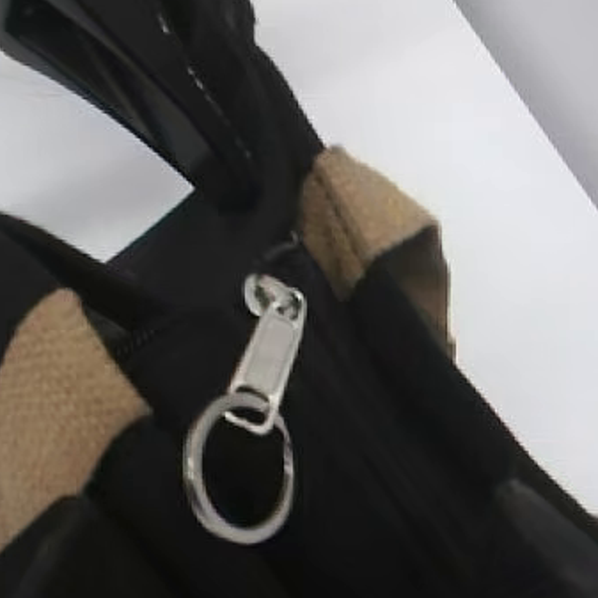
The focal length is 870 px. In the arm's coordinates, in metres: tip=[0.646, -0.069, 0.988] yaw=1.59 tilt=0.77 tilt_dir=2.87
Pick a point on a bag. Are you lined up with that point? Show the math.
Bag: at (190, 487)
Going straight down, the gripper lands at: (259, 579)
Gap right in the image ≈ -0.013 m
Gap up in the image ≈ 0.015 m
Image right, in the arm's axes = (cos(yaw), sin(yaw)) = (cos(1.59), sin(1.59)) = (-0.019, 1.000)
Image up, in the arm's axes = (-sin(yaw), cos(yaw)) = (-1.000, -0.019)
Move = gap right · image right + gap up · image up = -0.013 · (-0.019, 1.000) + 0.015 · (-1.000, -0.019) = (-0.015, -0.013) m
New position = tip + move = (0.646, -0.069) + (-0.015, -0.013) = (0.631, -0.082) m
Distance to move = √((-0.015)² + (-0.013)²) = 0.01985 m
Lined up (within 0.02 m)? 0.01985 < 0.02, so yes
